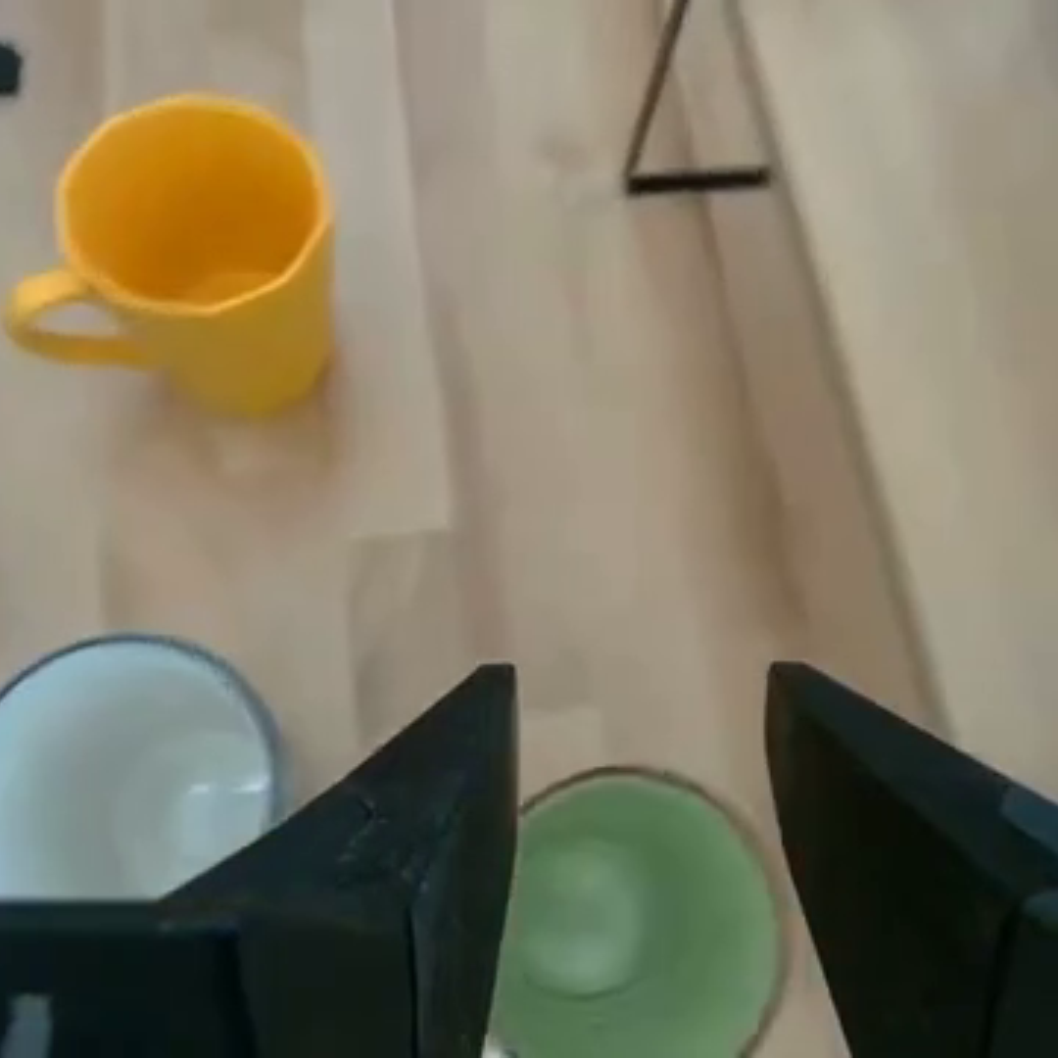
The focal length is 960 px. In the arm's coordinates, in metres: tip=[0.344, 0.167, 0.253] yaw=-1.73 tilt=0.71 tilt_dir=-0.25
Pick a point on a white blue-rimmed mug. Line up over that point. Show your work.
White blue-rimmed mug: pixel (116, 774)
Going straight down, the gripper lands at: (530, 830)
Gap right in the picture ≈ -0.145 m
Gap up in the picture ≈ 0.015 m
Picture right, in the arm's axes = (cos(yaw), sin(yaw)) = (cos(-1.73), sin(-1.73)) = (-0.159, -0.987)
Picture up, in the arm's axes = (-sin(yaw), cos(yaw)) = (0.987, -0.159)
Move = gap right · picture right + gap up · picture up = -0.145 · (-0.159, -0.987) + 0.015 · (0.987, -0.159) = (0.038, 0.141) m
Goal = tip + move = (0.344, 0.167) + (0.038, 0.141) = (0.382, 0.308) m
Distance to move = √(0.038² + 0.141²) = 0.146 m
Lined up before moving (within 0.02 m)? 0.146 ≥ 0.02, so no
